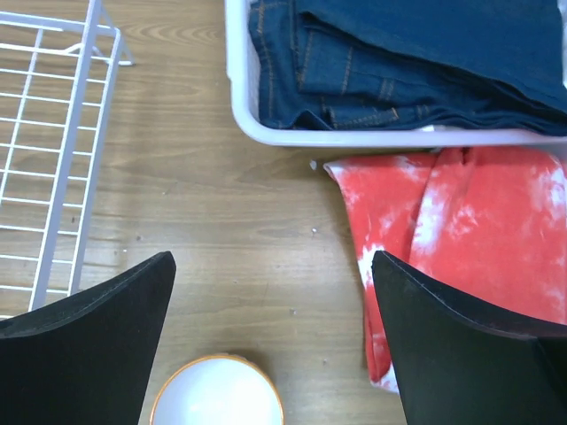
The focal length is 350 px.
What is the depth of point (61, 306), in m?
0.090
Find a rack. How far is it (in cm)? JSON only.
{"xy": [58, 77], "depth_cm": 39.4}
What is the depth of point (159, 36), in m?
0.416
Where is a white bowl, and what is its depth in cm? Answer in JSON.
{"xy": [221, 389], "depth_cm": 33.6}
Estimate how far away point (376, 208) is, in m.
0.349
